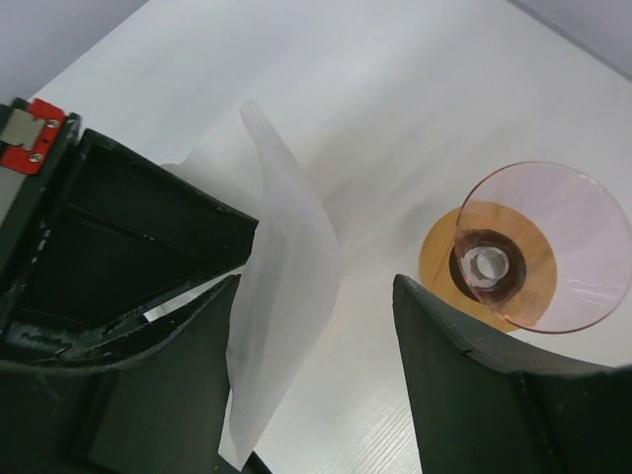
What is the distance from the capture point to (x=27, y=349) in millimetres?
115

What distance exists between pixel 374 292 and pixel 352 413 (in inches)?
5.78

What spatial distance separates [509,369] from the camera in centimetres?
6.1

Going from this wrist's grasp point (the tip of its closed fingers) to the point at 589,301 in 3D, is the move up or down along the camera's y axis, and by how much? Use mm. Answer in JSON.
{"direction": "down", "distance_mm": 25}

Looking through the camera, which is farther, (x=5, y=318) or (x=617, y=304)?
(x=617, y=304)

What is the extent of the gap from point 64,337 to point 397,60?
0.57 m

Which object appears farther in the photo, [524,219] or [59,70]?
[59,70]

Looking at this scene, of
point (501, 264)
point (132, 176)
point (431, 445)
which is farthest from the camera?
point (501, 264)

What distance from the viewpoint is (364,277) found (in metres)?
0.50

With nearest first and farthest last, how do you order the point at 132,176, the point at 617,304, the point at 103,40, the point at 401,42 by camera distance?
the point at 132,176 → the point at 617,304 → the point at 401,42 → the point at 103,40

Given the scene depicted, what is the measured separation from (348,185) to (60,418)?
19.48 inches

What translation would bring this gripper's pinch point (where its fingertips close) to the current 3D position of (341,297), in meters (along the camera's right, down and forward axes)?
(0.027, 0.057, 0.343)

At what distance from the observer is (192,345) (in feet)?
0.30

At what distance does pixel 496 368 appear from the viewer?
0.06 metres

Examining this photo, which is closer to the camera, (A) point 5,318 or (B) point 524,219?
(A) point 5,318

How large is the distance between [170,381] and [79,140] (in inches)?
3.35

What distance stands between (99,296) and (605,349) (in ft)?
1.74

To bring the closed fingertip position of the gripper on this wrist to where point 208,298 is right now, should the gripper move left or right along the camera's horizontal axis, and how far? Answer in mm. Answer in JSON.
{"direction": "left", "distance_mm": 32}

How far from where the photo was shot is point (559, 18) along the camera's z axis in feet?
1.82

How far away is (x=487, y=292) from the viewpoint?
13.27 inches

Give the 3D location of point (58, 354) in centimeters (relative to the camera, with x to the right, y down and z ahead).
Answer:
(-8.2, 3.6, 11.9)

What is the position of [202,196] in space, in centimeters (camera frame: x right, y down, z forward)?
(-4.5, -1.7, 14.8)

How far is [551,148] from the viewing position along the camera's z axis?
1.691 ft

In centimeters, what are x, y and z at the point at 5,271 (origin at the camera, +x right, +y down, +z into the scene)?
(-8.8, 0.9, 10.7)

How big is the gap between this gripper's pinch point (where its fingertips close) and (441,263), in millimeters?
231

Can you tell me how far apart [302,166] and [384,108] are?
5.74 inches

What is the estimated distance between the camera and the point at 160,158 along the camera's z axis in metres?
0.57
